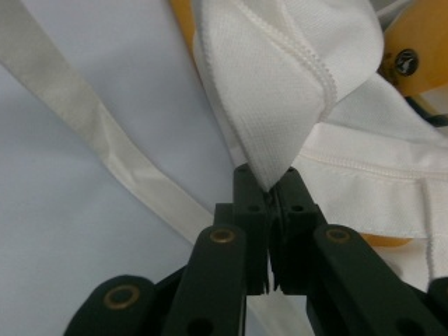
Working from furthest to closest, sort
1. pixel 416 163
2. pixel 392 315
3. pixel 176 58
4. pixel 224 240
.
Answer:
1. pixel 176 58
2. pixel 416 163
3. pixel 224 240
4. pixel 392 315

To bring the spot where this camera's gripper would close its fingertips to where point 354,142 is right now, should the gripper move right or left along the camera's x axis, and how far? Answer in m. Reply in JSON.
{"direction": "right", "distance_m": 0.063}

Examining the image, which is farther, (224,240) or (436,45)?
(436,45)

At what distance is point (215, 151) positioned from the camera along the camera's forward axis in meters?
0.21

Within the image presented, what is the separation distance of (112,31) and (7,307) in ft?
0.56

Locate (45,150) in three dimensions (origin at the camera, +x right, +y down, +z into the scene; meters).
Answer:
(-0.102, -0.010, 0.177)

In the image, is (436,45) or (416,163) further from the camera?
(416,163)

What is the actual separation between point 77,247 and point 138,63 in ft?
0.39

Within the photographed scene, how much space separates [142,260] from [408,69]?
0.17 metres

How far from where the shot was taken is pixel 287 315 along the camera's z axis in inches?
8.20

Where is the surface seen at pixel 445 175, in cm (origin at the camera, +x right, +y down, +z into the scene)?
(13.4, 0.5, 17.8)

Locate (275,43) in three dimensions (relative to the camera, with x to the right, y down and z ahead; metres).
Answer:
(0.014, -0.035, 0.085)

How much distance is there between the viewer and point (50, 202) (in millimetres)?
176

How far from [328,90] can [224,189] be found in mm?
130

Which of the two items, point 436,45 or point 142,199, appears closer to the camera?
point 436,45

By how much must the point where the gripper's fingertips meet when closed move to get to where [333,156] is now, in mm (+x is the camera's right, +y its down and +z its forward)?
(50, -14, 59)

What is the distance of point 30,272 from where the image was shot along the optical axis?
0.17m

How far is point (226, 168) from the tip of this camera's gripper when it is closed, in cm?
10.0

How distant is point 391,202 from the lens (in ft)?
0.57

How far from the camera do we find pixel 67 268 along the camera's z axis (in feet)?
0.58

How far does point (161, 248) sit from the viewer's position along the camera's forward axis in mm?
196

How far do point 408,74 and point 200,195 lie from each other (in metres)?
0.14

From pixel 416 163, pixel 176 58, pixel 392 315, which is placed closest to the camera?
pixel 392 315

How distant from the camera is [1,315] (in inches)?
6.53

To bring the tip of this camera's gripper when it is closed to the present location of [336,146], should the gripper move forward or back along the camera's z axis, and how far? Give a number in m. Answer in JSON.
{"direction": "forward", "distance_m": 0.060}

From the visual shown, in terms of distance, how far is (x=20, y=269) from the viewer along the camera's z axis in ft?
0.56

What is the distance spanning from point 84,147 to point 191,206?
0.07m
